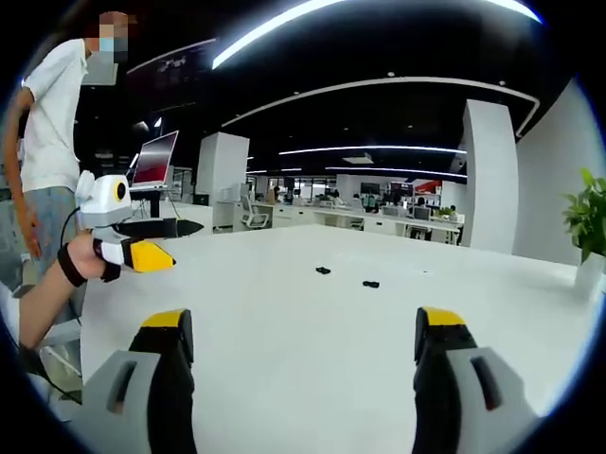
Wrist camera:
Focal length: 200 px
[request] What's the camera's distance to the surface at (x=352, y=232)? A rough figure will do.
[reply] about 101 cm
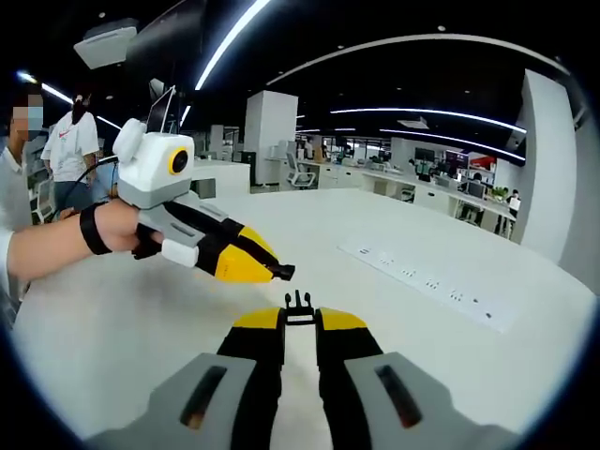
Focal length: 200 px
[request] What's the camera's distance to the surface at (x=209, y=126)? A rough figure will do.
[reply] about 478 cm
